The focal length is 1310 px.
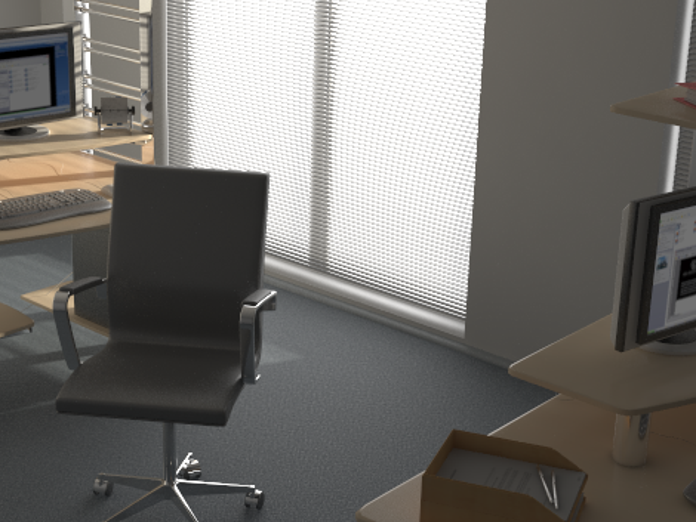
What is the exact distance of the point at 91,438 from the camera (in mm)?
4628

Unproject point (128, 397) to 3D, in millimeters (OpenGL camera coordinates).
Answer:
(-616, -381, -3717)

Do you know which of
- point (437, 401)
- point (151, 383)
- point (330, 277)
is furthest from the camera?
point (330, 277)

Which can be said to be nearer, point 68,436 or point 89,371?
point 89,371

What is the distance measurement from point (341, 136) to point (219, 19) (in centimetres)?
85

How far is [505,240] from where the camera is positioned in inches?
204

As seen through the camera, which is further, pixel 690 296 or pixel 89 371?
pixel 89 371

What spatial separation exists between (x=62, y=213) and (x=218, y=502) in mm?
1155

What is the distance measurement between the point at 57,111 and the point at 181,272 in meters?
1.28

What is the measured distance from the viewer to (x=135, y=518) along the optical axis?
4.14m

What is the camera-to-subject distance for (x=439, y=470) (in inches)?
111

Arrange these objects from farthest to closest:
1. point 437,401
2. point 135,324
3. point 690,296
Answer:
1. point 437,401
2. point 135,324
3. point 690,296

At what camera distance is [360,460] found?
4530mm

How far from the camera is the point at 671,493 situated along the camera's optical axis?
9.51 feet

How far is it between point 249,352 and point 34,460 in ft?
3.64

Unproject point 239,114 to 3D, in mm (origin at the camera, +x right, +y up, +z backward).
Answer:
(-520, 701, -6284)

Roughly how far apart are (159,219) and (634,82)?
176 centimetres

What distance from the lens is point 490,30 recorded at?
16.3 ft

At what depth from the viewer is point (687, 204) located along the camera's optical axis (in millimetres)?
3085

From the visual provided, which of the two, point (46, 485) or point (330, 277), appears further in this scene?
point (330, 277)

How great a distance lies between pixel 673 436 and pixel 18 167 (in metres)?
2.99

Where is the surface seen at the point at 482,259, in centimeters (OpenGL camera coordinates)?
(54, 1, -527)

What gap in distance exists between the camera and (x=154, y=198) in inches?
161
